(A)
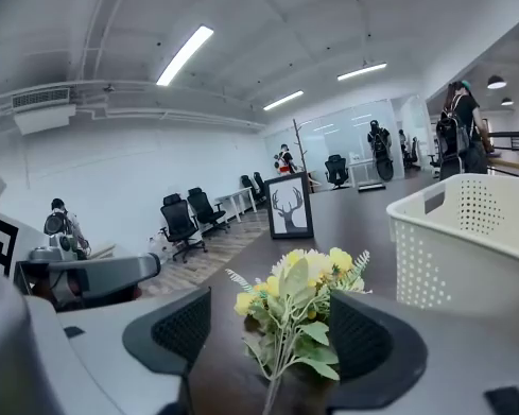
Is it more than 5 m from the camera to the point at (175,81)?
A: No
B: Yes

A

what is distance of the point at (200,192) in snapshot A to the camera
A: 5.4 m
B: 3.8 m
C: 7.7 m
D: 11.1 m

B

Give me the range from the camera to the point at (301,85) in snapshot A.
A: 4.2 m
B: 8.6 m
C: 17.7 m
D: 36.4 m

A

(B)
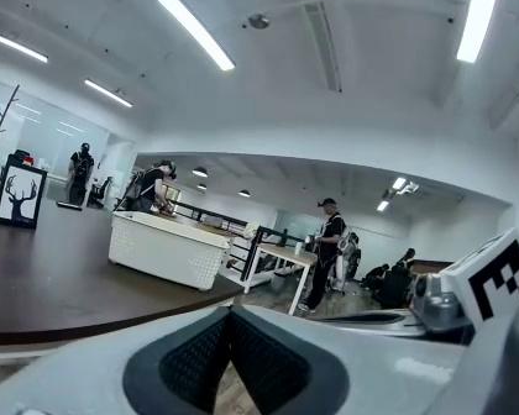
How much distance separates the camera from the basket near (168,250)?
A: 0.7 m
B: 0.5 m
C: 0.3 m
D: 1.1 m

B

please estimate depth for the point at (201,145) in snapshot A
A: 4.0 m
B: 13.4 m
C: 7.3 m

A

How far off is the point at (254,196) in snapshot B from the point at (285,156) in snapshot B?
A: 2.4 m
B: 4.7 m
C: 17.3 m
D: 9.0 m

A

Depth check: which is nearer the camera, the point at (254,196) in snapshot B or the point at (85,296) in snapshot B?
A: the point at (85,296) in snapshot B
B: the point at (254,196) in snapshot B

A

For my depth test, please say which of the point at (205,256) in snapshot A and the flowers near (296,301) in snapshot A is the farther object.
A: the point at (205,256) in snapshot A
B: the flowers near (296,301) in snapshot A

A

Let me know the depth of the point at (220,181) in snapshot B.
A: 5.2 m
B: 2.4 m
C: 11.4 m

A

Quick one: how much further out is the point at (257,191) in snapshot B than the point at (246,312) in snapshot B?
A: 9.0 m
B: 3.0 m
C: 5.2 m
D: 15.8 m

C

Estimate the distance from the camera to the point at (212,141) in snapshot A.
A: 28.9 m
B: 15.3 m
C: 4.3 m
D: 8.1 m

C

